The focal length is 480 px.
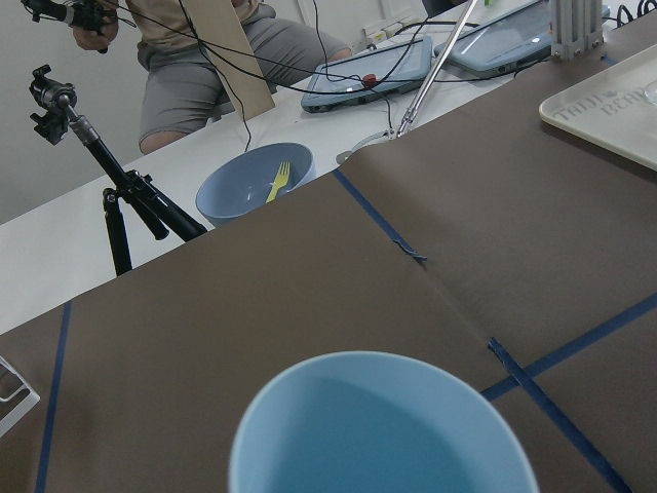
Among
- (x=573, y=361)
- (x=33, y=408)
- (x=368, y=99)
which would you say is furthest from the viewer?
(x=368, y=99)

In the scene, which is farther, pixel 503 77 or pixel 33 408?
pixel 503 77

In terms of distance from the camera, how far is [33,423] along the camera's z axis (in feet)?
1.58

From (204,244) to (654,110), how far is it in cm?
55.5

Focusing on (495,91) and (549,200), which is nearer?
(549,200)

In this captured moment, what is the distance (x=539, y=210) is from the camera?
477mm

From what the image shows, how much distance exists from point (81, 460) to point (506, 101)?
646 mm

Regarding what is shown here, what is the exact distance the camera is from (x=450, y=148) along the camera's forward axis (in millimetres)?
609

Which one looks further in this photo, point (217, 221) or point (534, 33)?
point (534, 33)

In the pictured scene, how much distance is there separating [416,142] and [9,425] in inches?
22.62

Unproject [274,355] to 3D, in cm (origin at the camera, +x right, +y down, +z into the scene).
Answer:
(-5.1, 10.0, 44.7)

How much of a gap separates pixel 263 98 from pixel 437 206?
758 mm

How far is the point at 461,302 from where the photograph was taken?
1.387 ft

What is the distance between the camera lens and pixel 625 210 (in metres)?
0.44

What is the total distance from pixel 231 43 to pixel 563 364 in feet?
3.27

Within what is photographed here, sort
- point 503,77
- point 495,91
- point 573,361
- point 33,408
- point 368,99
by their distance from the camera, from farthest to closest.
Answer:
point 368,99 > point 503,77 > point 495,91 > point 33,408 > point 573,361

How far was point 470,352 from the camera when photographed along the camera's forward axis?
0.38m

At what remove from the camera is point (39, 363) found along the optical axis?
55.2cm

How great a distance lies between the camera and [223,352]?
472mm

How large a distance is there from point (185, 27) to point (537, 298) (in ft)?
4.40

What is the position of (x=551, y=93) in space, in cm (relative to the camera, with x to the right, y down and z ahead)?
(29.2, -20.4, 62.6)

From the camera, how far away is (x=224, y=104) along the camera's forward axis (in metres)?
1.45

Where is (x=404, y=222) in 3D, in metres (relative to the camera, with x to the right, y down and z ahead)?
(0.084, -0.030, 0.529)
